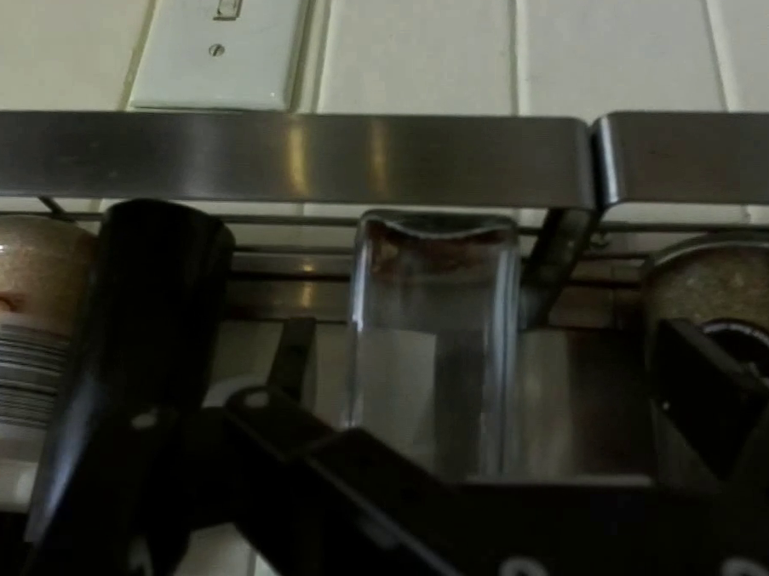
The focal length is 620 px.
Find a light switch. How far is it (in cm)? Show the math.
Location: (220, 59)
Edge pixels: (148, 35), (301, 37)
Span in the image = √((301 - 148)² + (37 - 35)²) = 153 px
Physical span ≈ 7.0 cm
Depth = focal length · physical span / span in the image = 620 · 7.0 / 153 = 28.4 cm
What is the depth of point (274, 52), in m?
0.276
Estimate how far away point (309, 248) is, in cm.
22.5
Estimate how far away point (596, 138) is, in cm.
15.3
